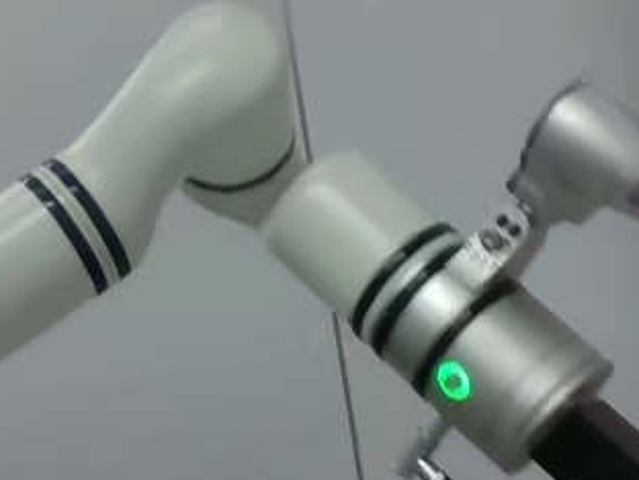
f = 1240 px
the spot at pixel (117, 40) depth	871 millimeters
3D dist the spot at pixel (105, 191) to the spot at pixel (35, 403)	368 millimeters
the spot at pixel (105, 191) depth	523 millimeters
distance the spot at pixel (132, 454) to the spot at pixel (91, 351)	77 millimeters
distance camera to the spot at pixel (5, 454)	846 millimeters
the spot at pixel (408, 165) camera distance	882 millimeters
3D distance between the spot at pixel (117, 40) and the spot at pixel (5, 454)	300 millimeters
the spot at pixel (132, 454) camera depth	854 millimeters
